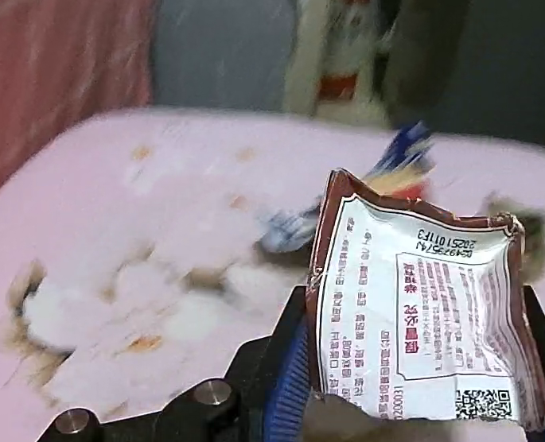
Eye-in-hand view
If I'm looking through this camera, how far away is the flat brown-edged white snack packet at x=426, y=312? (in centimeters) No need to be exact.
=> 10cm or so.
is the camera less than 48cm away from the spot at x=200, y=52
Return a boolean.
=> False
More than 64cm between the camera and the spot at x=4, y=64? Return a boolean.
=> False
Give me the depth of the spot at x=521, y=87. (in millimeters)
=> The depth is 1056mm.
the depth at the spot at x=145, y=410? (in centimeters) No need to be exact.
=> Roughly 17cm from the viewpoint.
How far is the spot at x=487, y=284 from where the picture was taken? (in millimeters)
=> The depth is 105mm.
